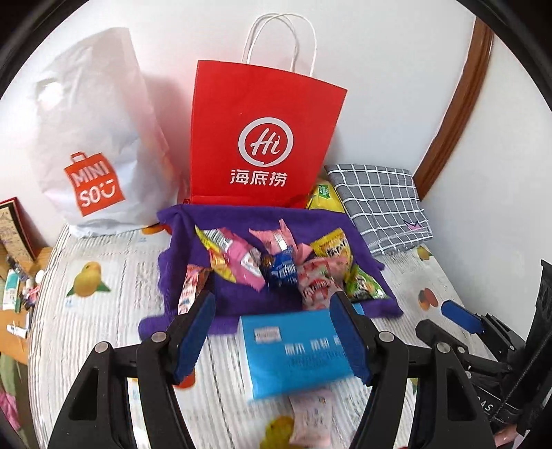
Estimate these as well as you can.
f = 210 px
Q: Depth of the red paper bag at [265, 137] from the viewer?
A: 28.7 cm
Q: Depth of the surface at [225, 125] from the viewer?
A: 25.9 cm
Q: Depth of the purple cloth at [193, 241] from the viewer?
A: 32.1 cm
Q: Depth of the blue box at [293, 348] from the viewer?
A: 18.8 cm
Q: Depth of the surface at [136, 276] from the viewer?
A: 25.9 cm
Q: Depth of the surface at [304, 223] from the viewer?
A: 40.1 cm
